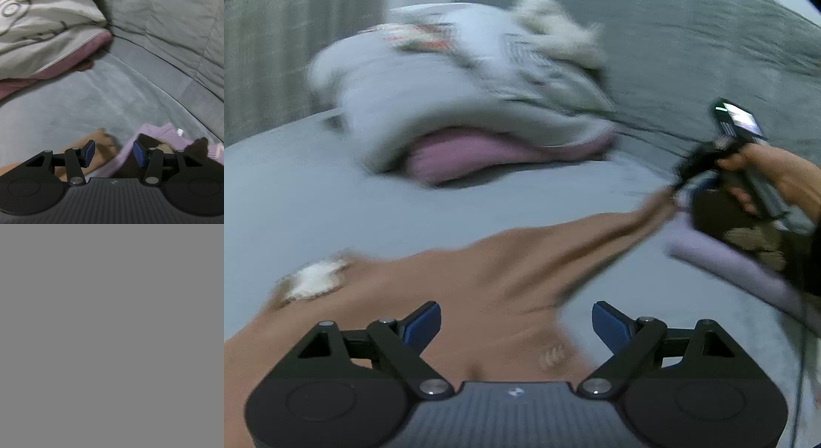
From where the picture was taken, pixel (98, 13) is about 28 centimetres away.
From where the picture was taken, the rumpled grey-green blanket near (183, 34) is about 18 centimetres away.
From where the picture was taken, pixel (109, 92) is about 27 centimetres away.
From where the picture was taken, pixel (43, 71) is about 27 centimetres away.
From where the picture was taken, pixel (16, 86) is about 26 centimetres away.
From where the picture was taken, pixel (72, 158) is about 8 centimetres away.
